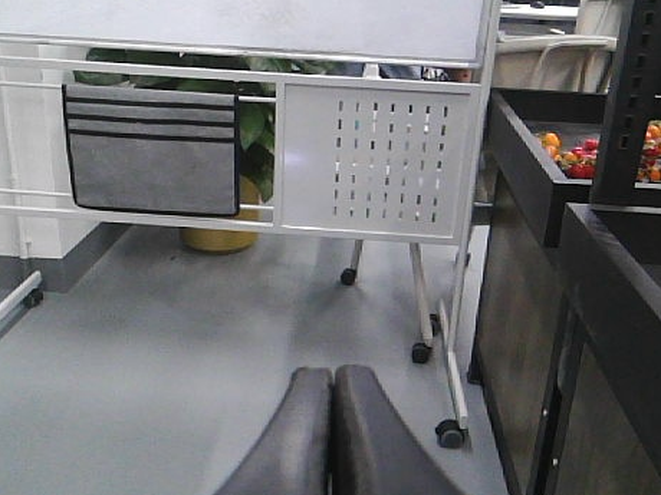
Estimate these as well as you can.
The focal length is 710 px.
The spot at pixel <181, 32> has a depth from the camera of 5ft.
The camera sees the spot at pixel <157, 210> at a depth of 6ft.
The distance between the lens and the spot at pixel <395, 359> is 6ft.
The camera sees the spot at pixel <43, 261> at a depth of 7ft.
The z-distance from the camera to the spot at pixel <211, 454> is 5ft.
The estimated depth of the spot at pixel <578, 401> from the camera is 3ft.
